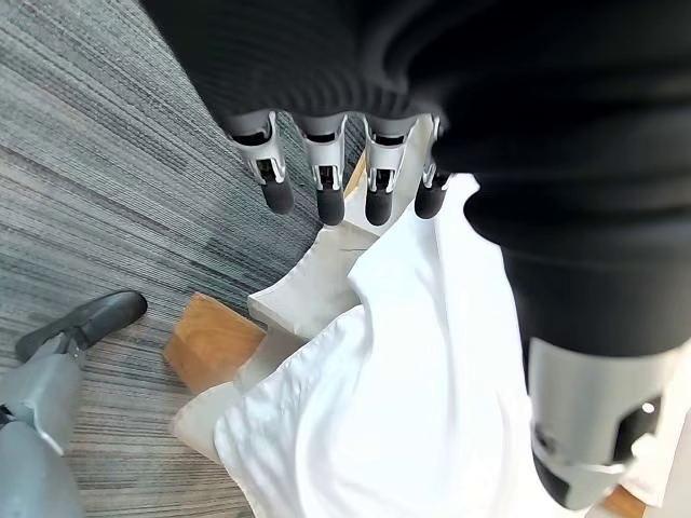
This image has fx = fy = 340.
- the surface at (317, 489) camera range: 11 in
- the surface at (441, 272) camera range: 12 in
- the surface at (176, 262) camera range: 24 in
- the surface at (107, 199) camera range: 21 in
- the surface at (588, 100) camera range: 2 in
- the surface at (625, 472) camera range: 3 in
